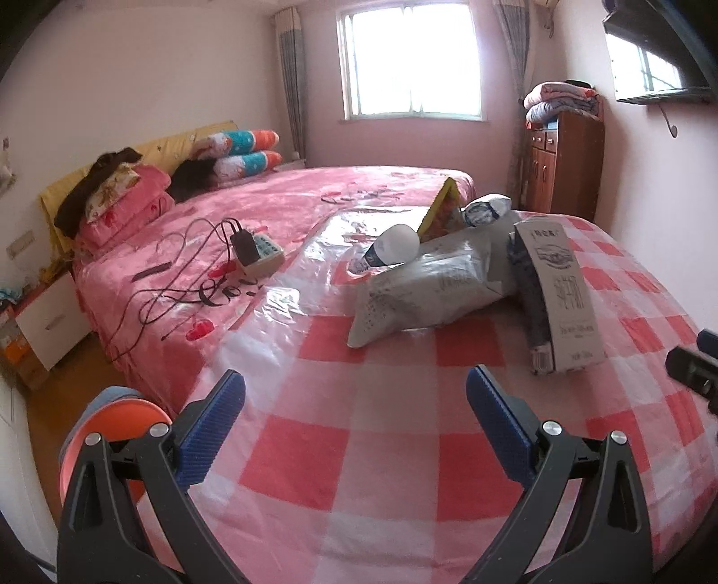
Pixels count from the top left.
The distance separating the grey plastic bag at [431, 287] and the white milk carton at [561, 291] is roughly 10.5 cm.
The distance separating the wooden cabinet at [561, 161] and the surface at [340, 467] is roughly 166.8 cm.
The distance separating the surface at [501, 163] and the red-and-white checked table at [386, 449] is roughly 269.8 cm.
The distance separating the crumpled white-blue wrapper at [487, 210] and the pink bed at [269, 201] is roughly 103.3 cm.
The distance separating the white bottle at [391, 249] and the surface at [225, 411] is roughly 19.1 cm.
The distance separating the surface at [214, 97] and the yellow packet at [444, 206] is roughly 276.6 cm.
